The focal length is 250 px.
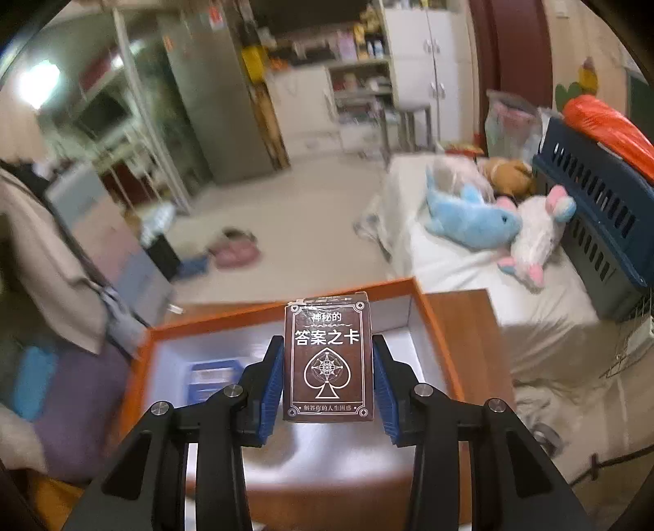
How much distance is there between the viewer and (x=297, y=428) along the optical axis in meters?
0.175

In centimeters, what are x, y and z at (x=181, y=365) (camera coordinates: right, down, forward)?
(-15.1, 9.2, 22.1)

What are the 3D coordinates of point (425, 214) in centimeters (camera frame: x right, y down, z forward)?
(24.6, -15.7, 57.6)

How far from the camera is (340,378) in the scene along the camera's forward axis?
10.0 centimetres

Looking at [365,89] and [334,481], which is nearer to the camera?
[334,481]

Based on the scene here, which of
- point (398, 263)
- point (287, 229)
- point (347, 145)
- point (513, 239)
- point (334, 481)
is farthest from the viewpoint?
point (347, 145)

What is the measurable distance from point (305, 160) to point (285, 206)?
2.032 feet

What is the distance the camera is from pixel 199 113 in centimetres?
142.2

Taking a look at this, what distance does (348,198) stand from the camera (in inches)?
54.21

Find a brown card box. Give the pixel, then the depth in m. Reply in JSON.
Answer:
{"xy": [328, 362], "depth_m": 0.103}

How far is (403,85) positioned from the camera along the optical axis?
1256 mm

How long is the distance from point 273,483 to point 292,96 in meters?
1.929

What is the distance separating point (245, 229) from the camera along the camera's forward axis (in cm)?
137.5

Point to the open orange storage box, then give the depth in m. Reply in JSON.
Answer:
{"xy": [434, 329], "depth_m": 0.142}

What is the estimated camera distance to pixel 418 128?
4.586ft

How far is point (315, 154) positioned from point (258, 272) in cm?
115.9

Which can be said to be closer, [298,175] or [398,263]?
[398,263]

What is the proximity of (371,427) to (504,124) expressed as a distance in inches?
32.51

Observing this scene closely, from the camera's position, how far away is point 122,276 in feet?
2.594
